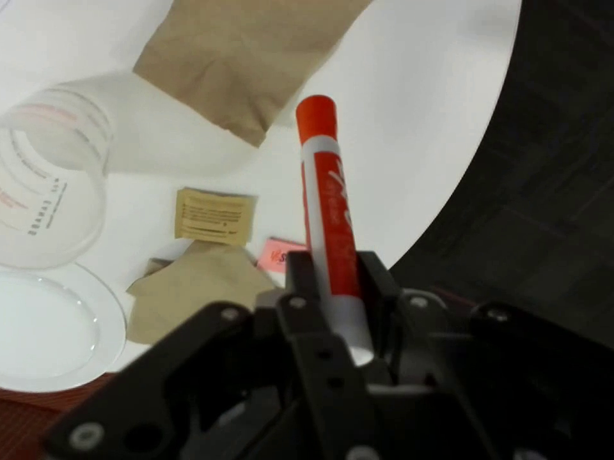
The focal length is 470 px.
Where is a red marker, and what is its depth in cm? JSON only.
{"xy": [327, 219], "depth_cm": 16.8}
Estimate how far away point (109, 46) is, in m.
0.318
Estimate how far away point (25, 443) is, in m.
0.803
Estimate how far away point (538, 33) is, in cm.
103.5
